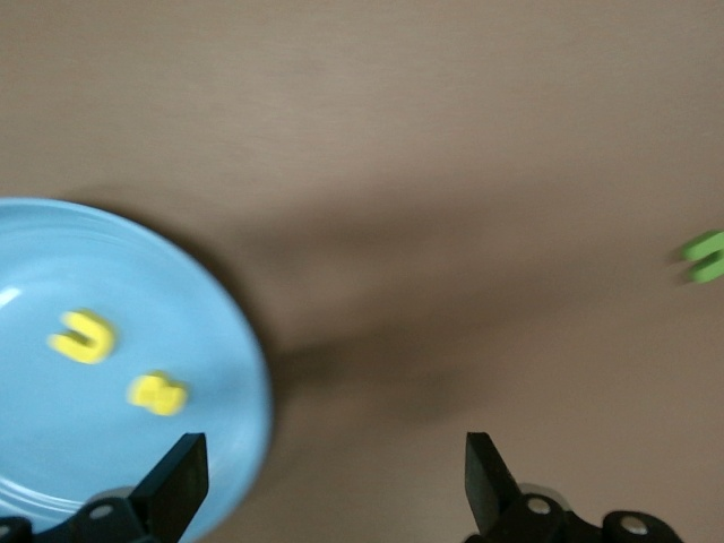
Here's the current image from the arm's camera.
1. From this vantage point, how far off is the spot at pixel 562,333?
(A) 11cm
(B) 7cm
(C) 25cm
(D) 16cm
(C) 25cm
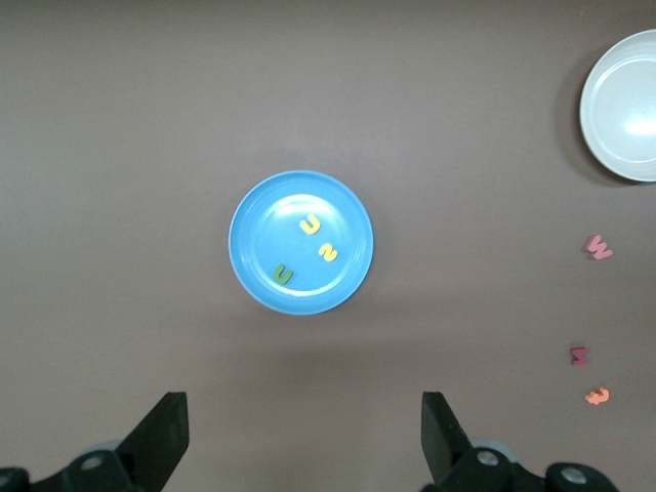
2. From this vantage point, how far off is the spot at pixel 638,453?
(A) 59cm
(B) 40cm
(A) 59cm
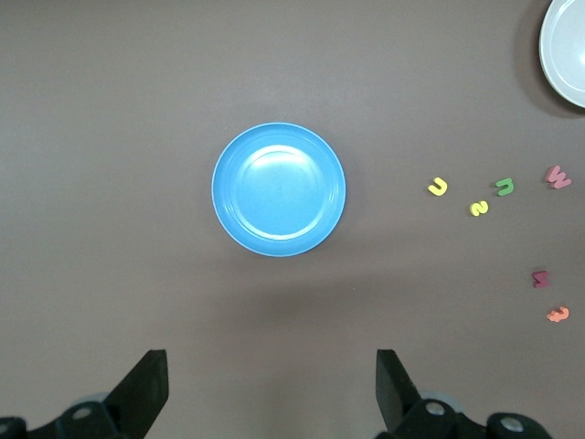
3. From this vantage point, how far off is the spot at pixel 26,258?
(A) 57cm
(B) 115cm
(A) 57cm
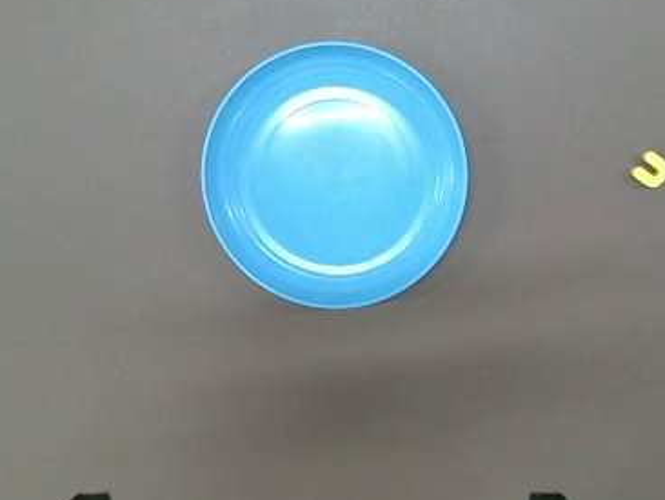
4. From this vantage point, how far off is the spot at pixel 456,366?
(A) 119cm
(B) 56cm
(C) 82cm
(B) 56cm
